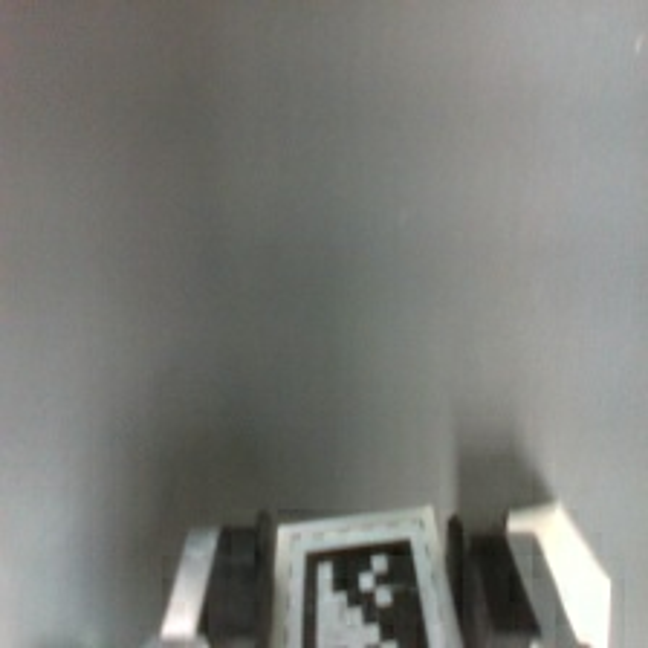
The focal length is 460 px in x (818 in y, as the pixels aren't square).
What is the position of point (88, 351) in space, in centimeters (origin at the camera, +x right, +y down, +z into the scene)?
(-8.2, 0.6, 15.7)

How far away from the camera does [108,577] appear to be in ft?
0.562

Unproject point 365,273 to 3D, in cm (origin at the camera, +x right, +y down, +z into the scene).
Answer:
(1.3, -0.9, 16.1)

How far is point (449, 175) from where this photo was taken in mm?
158

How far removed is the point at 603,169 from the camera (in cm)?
16.2

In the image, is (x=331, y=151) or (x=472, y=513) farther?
(x=472, y=513)

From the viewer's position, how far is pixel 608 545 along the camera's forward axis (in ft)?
0.617

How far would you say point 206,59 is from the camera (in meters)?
0.145

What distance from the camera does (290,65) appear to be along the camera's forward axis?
148 millimetres

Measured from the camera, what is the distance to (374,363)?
0.167 m

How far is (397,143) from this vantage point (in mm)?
155

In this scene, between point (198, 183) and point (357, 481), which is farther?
point (357, 481)

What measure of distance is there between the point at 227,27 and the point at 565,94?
0.373ft

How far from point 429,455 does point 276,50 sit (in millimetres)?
100

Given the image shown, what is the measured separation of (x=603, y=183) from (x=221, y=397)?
0.142m

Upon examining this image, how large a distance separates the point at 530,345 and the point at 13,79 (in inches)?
7.15

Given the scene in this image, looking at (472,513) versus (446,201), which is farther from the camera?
(472,513)

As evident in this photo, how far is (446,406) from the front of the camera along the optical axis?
0.172 metres

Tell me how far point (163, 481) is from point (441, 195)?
0.115 meters

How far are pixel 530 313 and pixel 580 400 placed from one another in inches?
1.18

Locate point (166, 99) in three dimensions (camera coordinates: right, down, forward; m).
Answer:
(-0.052, -0.039, 0.146)
